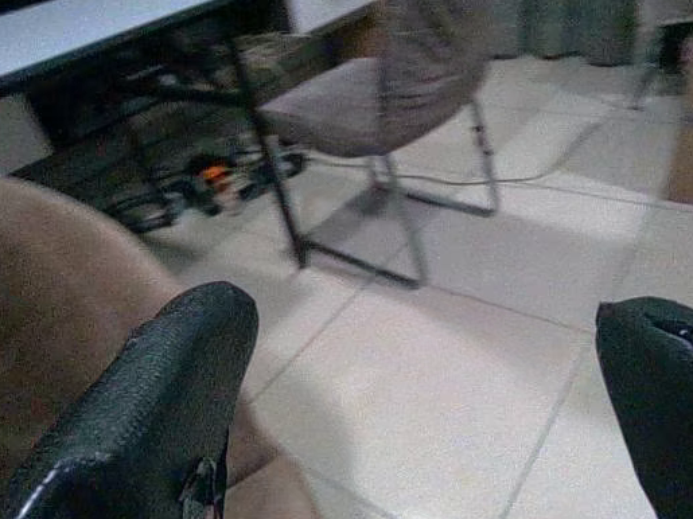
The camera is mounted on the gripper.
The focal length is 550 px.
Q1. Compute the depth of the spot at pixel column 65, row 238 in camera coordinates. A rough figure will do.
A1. 51 centimetres.

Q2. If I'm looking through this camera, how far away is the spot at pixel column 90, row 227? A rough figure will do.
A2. 53 centimetres.

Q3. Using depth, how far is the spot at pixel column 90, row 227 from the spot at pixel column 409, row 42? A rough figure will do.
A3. 66 centimetres.

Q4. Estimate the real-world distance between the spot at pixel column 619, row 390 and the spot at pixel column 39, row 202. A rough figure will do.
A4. 58 centimetres.

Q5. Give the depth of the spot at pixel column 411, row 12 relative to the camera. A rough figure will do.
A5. 93 centimetres.

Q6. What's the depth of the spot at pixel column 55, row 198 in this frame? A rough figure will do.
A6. 57 centimetres.

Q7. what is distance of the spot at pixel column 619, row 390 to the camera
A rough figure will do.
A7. 9 centimetres.

